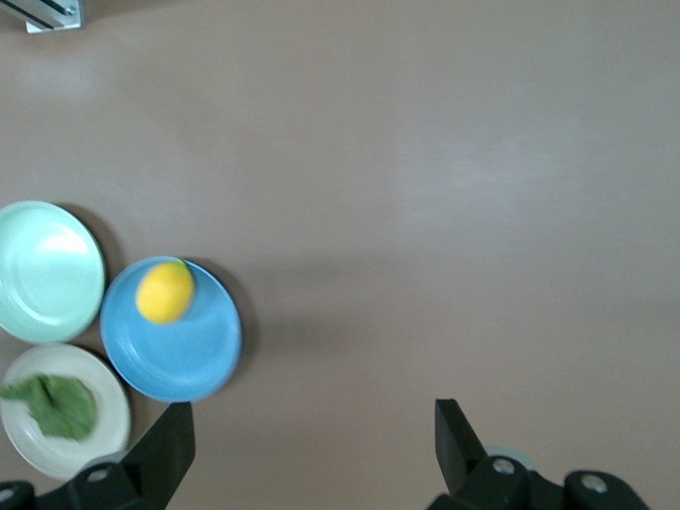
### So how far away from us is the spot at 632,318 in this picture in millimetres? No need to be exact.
487mm.

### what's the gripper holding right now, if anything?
nothing, it's empty

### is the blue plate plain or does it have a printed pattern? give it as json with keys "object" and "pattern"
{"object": "blue plate", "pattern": "plain"}

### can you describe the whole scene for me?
three round plates sit close together on the left side of a plain greyish-beige surface. the blue one has a yellow lemon on it, the white one has something green and leafy, and the mint-green one is empty. two black gripper fingers reach in from the bottom edge, and a bit of metal shows in the top left corner.

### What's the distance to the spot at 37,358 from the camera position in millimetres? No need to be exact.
595mm.

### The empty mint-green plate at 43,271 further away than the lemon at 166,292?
Yep.

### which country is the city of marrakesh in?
morocco

